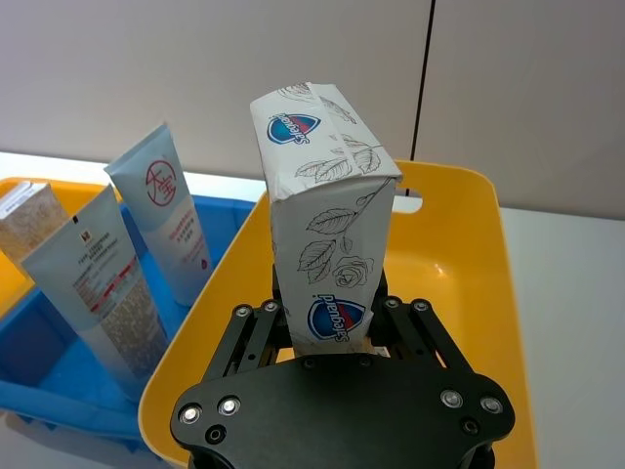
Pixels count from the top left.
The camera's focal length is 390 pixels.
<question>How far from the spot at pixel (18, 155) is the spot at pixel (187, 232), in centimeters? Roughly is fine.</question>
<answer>roughly 51 cm</answer>
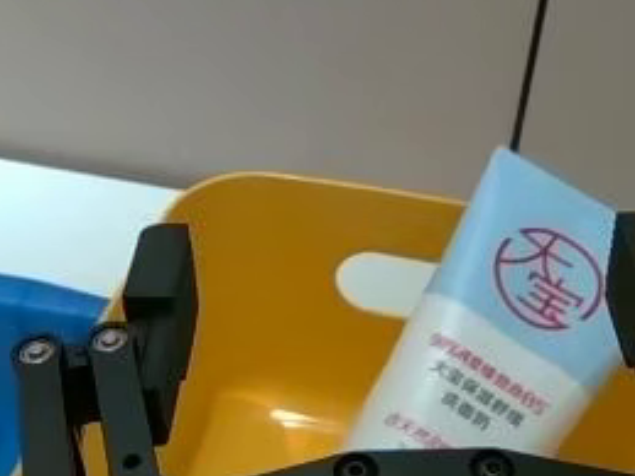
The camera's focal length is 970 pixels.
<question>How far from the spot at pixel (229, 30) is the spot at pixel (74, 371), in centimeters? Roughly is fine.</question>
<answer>roughly 33 cm</answer>
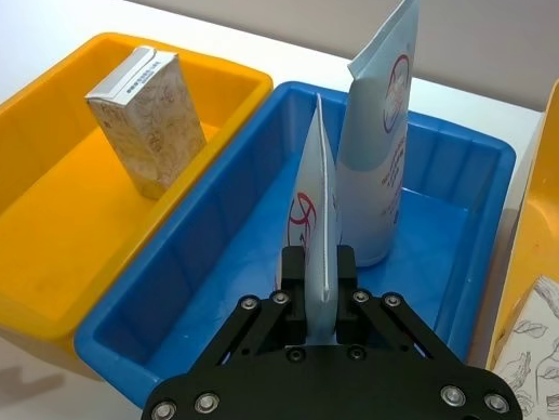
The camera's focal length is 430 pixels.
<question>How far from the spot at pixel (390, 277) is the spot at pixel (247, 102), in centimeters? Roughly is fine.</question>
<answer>roughly 16 cm</answer>
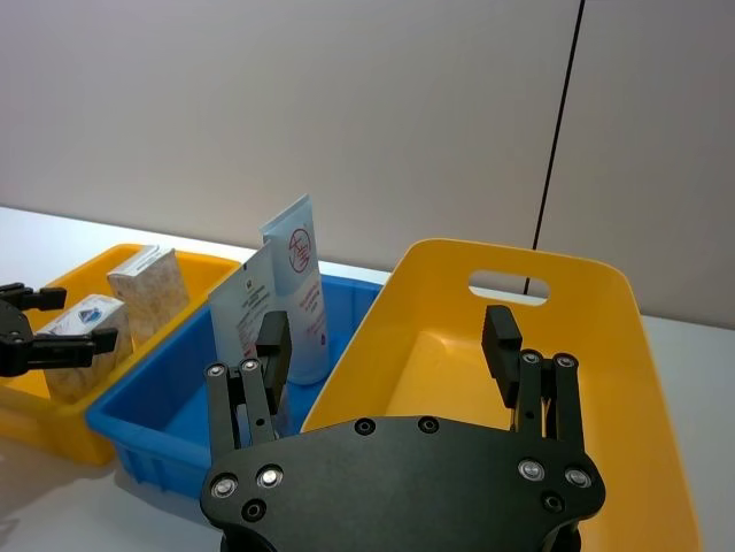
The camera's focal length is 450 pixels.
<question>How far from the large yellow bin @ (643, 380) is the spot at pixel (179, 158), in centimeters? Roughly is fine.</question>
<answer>roughly 63 cm</answer>
